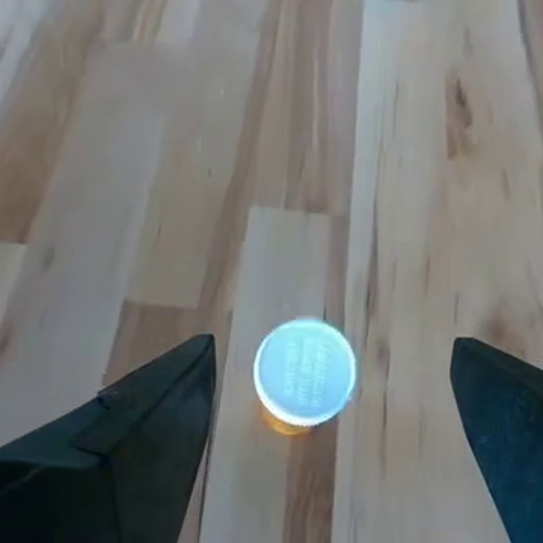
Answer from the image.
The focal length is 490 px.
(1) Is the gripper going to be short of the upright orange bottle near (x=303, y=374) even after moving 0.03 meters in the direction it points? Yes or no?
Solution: No.
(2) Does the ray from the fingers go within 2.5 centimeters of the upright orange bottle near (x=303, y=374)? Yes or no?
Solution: Yes.
